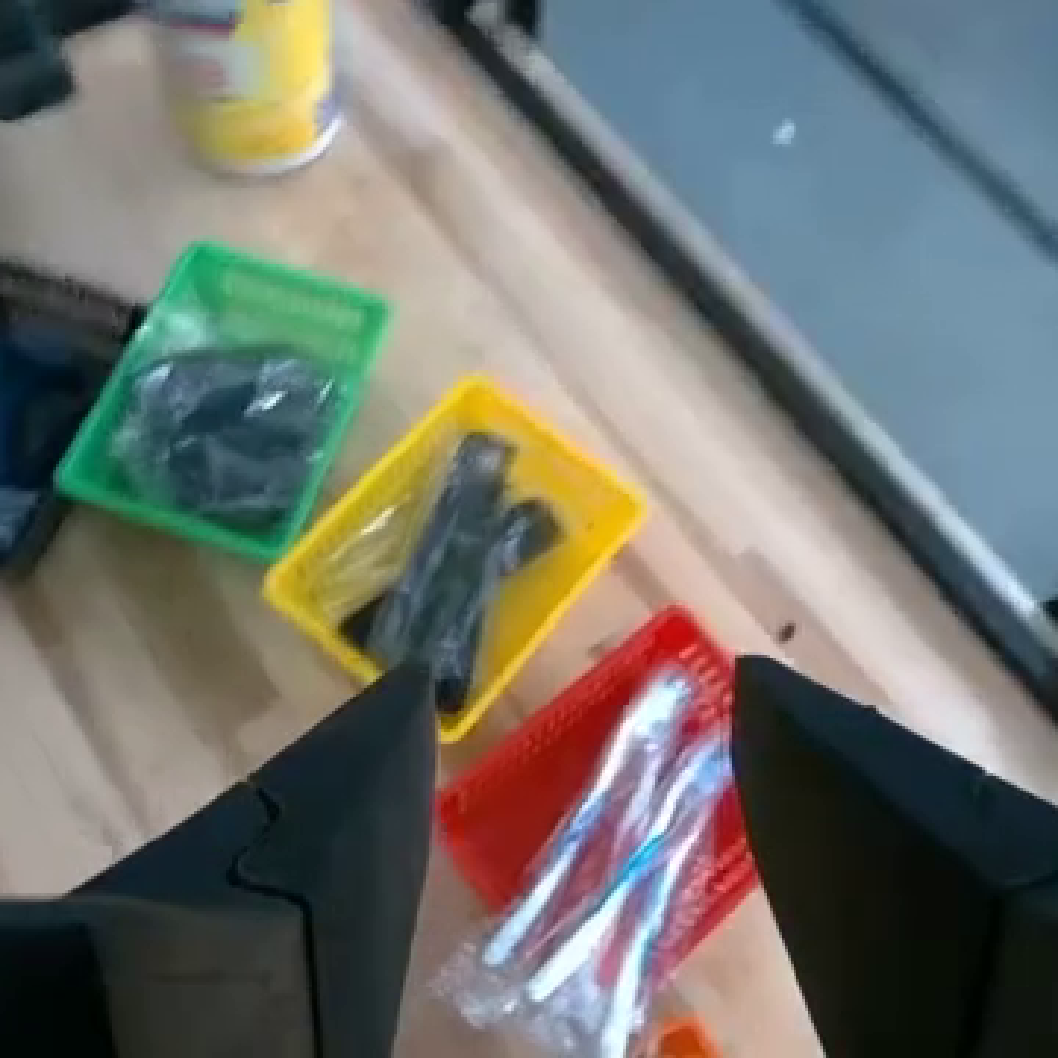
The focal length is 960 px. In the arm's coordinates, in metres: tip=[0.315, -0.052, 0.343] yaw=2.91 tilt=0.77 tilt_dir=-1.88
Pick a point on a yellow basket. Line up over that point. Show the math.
Yellow basket: pixel (559, 468)
Where the gripper would land: (480, 874)
Error right in the image ≈ 0.039 m
Error up in the image ≈ 0.193 m
Image right, in the arm's axes = (cos(yaw), sin(yaw)) = (cos(2.91), sin(2.91)) = (-0.973, 0.230)
Image up, in the arm's axes = (-sin(yaw), cos(yaw)) = (-0.230, -0.973)
Move = error right · image right + error up · image up = 0.039 · (-0.973, 0.230) + 0.193 · (-0.230, -0.973) = (-0.082, -0.179) m
Goal = tip + move = (0.315, -0.052) + (-0.082, -0.179) = (0.233, -0.231) m
Length of the move = √((-0.082)² + (-0.179)²) = 0.197 m
Lined up already (within 0.02 m)? 0.197 ≥ 0.02, so no
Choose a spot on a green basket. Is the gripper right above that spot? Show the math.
Green basket: pixel (318, 310)
Where the gripper would land: (480, 874)
Error right in the image ≈ -0.087 m
Error up in the image ≈ 0.279 m
Image right, in the arm's axes = (cos(yaw), sin(yaw)) = (cos(2.91), sin(2.91)) = (-0.973, 0.230)
Image up, in the arm's axes = (-sin(yaw), cos(yaw)) = (-0.230, -0.973)
Move = error right · image right + error up · image up = -0.087 · (-0.973, 0.230) + 0.279 · (-0.230, -0.973) = (0.020, -0.291) m
Goal = tip + move = (0.315, -0.052) + (0.020, -0.291) = (0.335, -0.343) m
Length of the move = √(0.020² + (-0.291)²) = 0.292 m
Lined up (within 0.02 m)? 0.292 ≥ 0.02, so no
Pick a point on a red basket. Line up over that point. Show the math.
Red basket: pixel (680, 653)
Where the gripper would land: (480, 874)
Error right in the image ≈ 0.094 m
Error up in the image ≈ 0.100 m
Image right, in the arm's axes = (cos(yaw), sin(yaw)) = (cos(2.91), sin(2.91)) = (-0.973, 0.230)
Image up, in the arm's axes = (-sin(yaw), cos(yaw)) = (-0.230, -0.973)
Move = error right · image right + error up · image up = 0.094 · (-0.973, 0.230) + 0.100 · (-0.230, -0.973) = (-0.114, -0.076) m
Goal = tip + move = (0.315, -0.052) + (-0.114, -0.076) = (0.201, -0.128) m
Length of the move = √((-0.114)² + (-0.076)²) = 0.137 m
Lined up already (within 0.02 m)? 0.137 ≥ 0.02, so no
